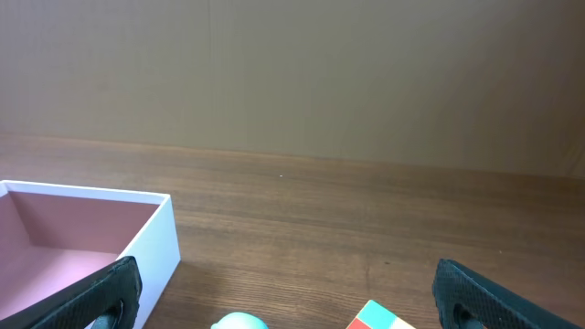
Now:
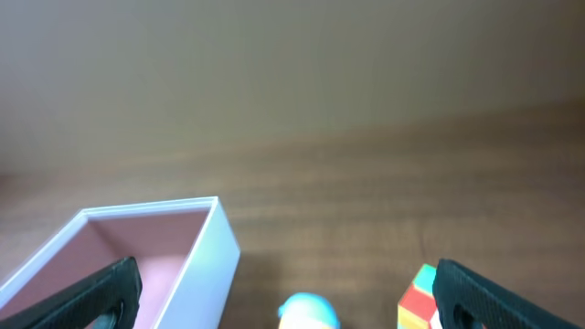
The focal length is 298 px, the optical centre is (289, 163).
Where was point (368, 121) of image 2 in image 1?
[334, 151]
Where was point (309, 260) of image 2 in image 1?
[252, 278]
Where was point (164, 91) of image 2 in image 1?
[133, 76]
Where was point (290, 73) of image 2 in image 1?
[267, 88]
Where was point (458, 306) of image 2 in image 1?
on the gripper
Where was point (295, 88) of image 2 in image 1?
[270, 104]
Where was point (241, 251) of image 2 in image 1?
[182, 259]
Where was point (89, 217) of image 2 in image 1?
[10, 191]
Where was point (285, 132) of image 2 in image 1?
[251, 145]
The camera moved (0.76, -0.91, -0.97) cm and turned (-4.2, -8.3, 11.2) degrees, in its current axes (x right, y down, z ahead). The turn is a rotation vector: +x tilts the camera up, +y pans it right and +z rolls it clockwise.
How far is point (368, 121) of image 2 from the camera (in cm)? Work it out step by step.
In image 1: (334, 151)
Lens distortion: small
With the camera's turn undone = (334, 151) rotated by (4.2, 8.3, -11.2) degrees = (374, 115)
Parallax in x = 374 - 368 = 6 px, too small to triangulate
Estimated depth: about 61.3 cm
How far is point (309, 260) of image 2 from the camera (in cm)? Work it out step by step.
In image 1: (252, 278)
Lens distortion: small
With the camera's turn undone = (252, 278) rotated by (4.2, 8.3, -11.2) degrees = (316, 254)
Parallax in x = 316 - 309 = 7 px, too small to triangulate
Estimated depth: about 34.9 cm
